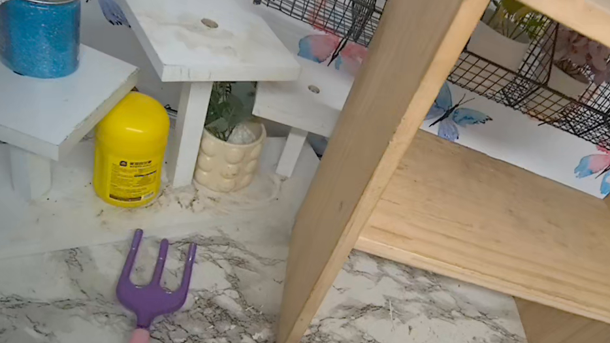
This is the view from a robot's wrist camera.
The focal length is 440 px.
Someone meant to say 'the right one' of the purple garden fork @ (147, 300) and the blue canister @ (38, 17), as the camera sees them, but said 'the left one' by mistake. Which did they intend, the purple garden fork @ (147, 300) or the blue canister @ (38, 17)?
the purple garden fork

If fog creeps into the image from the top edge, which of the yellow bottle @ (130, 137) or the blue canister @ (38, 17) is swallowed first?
the blue canister

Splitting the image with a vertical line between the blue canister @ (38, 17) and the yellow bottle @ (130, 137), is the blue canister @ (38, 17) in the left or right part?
left

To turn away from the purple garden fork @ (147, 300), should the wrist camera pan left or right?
right

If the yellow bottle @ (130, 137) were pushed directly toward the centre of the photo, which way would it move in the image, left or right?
right

